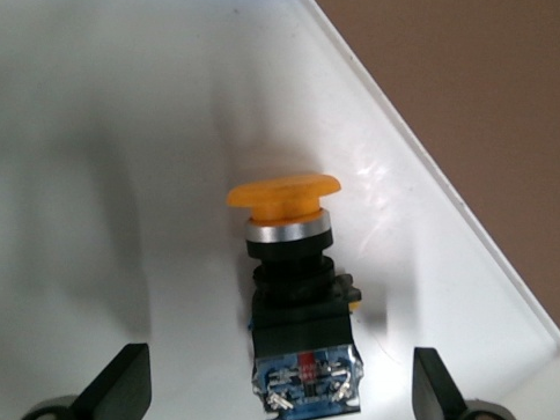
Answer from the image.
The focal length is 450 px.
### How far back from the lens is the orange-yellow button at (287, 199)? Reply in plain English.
The range from the camera to the orange-yellow button at (287, 199) is 14.8cm.

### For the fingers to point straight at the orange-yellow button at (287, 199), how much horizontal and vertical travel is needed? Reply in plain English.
Centering the claw on the orange-yellow button at (287, 199) means moving it 0.2cm right and 6.0cm up.

